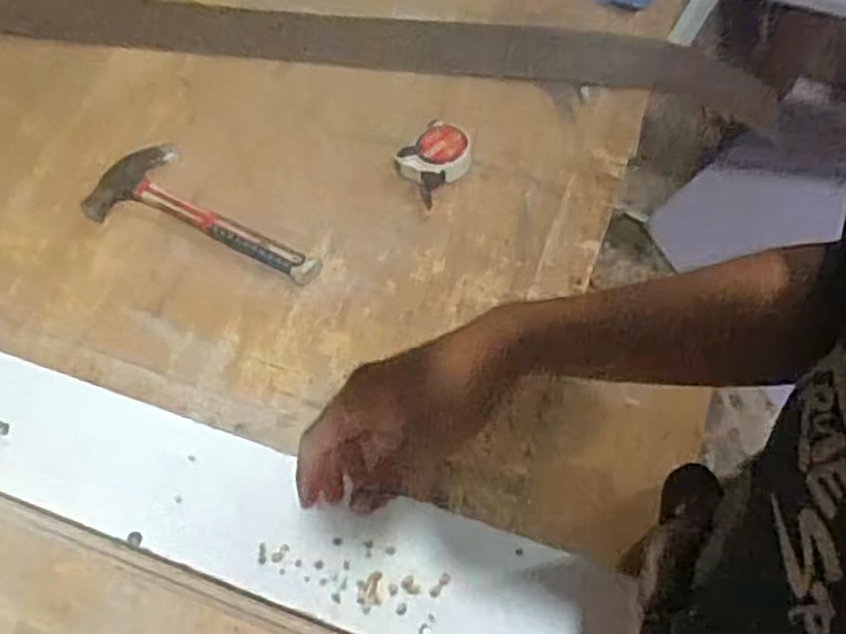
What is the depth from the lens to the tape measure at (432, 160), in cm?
85.4
